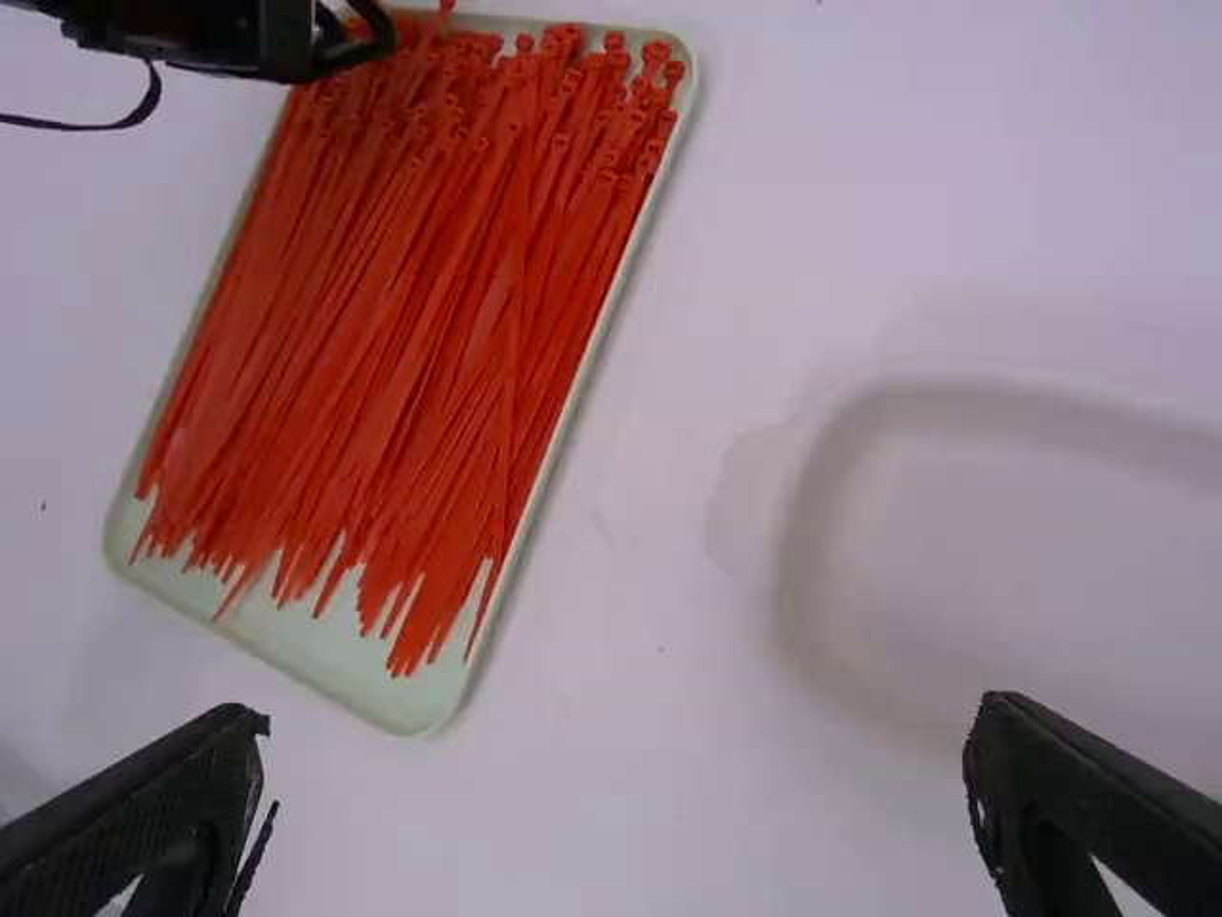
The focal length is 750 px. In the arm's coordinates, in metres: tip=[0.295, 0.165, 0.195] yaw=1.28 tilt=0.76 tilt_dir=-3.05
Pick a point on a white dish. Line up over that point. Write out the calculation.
White dish: pixel (1012, 556)
Spot straight below the gripper: (808, 678)
Error right in the image ≈ 0.080 m
Error up in the image ≈ 0.046 m
Image right, in the arm's axes = (cos(yaw), sin(yaw)) = (cos(1.28), sin(1.28)) = (0.287, 0.958)
Image up, in the arm's axes = (-sin(yaw), cos(yaw)) = (-0.958, 0.287)
Move = error right × image right + error up × image up = 0.080 × (0.287, 0.958) + 0.046 × (-0.958, 0.287) = (-0.021, 0.090) m
Target = tip + move = (0.295, 0.165) + (-0.021, 0.090) = (0.274, 0.255) m
Distance to move = √((-0.021)² + 0.090²) = 0.092 m
Lined up already (within 0.02 m)? 0.092 ≥ 0.02, so no
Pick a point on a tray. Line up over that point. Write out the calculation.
Tray: pixel (442, 707)
Spot straight below the gripper: (808, 678)
Error right in the image ≈ -0.170 m
Error up in the image ≈ -0.014 m
Image right, in the arm's axes = (cos(yaw), sin(yaw)) = (cos(1.28), sin(1.28)) = (0.287, 0.958)
Image up, in the arm's axes = (-sin(yaw), cos(yaw)) = (-0.958, 0.287)
Move = error right × image right + error up × image up = -0.170 × (0.287, 0.958) + (-0.014) × (-0.958, 0.287) = (-0.035, -0.167) m
Target = tip + move = (0.295, 0.165) + (-0.035, -0.167) = (0.260, -0.002) m
Distance to move = √((-0.035)² + (-0.167)²) = 0.171 m
Lined up already (within 0.02 m)? 0.171 ≥ 0.02, so no
